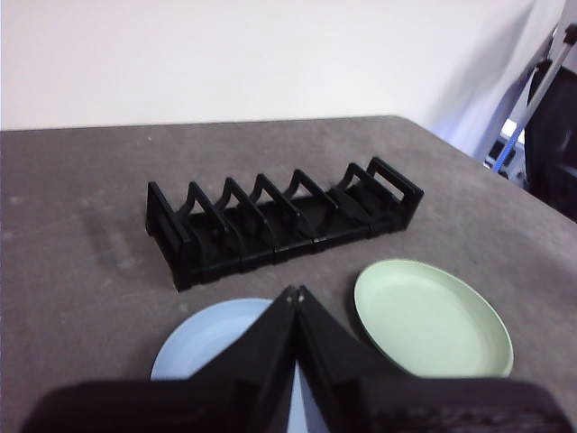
Q: what is distance of the blue plate located at 212,338 to the camera
[inches] Leave out the unit.
A: 16.8
Q: what is distance of the spot at pixel 326,191 to the camera
[inches] Leave out the unit.
A: 27.6
Q: what is distance of the spot at pixel 220,64 to the camera
[inches] Leave out the unit.
A: 30.7
Q: what is distance of the spot at pixel 176,14 to the camera
[inches] Leave out the unit.
A: 26.8
Q: what is distance of the spot at pixel 425,177 to the camera
[inches] Leave out the unit.
A: 34.7
